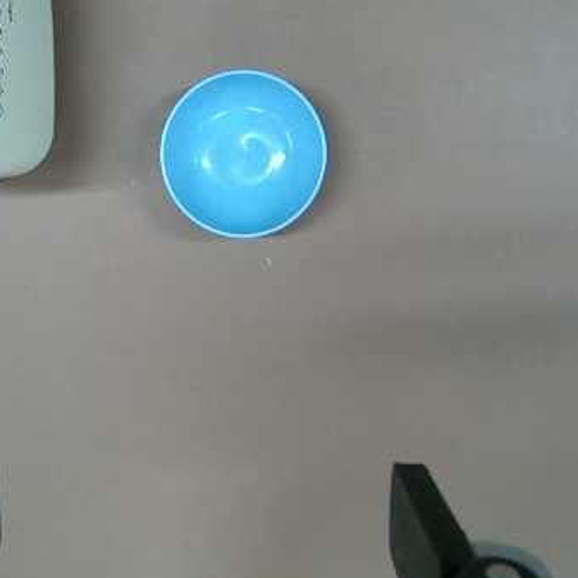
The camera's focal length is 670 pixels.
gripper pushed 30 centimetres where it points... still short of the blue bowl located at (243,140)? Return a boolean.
true

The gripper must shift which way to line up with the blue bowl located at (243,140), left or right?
To center on the blue bowl located at (243,140), the arm must translate right.

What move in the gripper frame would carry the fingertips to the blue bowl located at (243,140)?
In the gripper's own frame, the offset from the fingertips to the blue bowl located at (243,140) is 1.6 centimetres right, 12.2 centimetres up and 42.3 centimetres forward.

